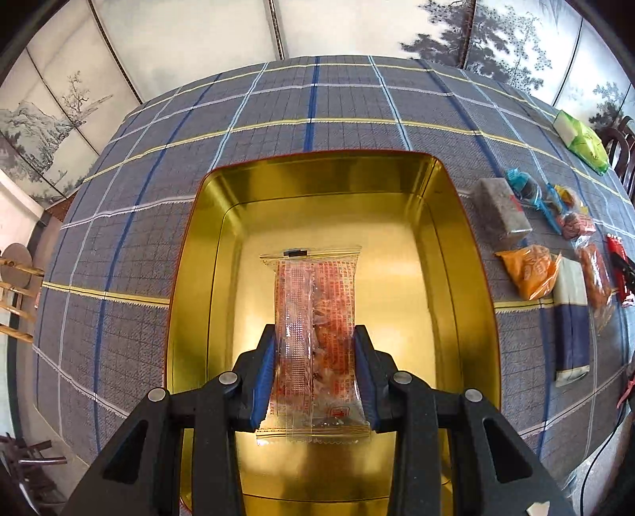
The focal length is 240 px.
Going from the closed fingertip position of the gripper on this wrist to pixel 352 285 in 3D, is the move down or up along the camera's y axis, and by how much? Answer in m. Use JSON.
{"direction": "up", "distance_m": 0.027}

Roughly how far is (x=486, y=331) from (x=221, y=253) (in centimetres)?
19.1

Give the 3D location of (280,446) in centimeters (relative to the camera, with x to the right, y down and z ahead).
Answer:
(-2.4, 11.7, 13.0)

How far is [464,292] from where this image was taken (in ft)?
0.448

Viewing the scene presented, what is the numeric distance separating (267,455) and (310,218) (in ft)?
0.590

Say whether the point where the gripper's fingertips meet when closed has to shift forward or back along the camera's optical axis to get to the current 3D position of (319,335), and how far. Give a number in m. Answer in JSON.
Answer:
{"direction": "back", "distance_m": 0.023}

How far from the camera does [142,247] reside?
0.201 m

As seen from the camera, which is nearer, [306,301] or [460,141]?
[306,301]

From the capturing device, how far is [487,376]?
101mm

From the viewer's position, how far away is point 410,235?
0.179 metres

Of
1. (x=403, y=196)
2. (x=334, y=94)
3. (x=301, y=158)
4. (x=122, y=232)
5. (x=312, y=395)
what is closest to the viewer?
(x=312, y=395)

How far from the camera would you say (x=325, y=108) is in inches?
10.12

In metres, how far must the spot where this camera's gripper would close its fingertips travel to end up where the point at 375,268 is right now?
0.069

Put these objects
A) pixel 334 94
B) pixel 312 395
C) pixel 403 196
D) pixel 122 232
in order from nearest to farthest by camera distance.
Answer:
pixel 312 395 → pixel 403 196 → pixel 122 232 → pixel 334 94

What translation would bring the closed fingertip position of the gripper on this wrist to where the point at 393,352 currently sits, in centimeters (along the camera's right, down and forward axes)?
(5.1, 1.9, 1.8)

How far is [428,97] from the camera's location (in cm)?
26.4

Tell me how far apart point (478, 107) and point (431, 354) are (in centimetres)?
37.6

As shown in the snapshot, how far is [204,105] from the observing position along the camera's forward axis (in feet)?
1.005

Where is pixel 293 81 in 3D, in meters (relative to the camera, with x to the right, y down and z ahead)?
(-0.036, -0.299, 0.303)

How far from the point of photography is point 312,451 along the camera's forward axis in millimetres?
127

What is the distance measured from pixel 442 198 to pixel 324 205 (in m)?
0.094

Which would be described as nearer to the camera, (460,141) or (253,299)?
(253,299)

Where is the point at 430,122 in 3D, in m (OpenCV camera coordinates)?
(0.141, -0.182, 0.237)

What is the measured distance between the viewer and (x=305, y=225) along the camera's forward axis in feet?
0.622

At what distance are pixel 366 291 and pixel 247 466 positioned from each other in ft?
0.497

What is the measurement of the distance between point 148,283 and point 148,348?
0.060 m

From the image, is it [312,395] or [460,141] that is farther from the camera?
[460,141]
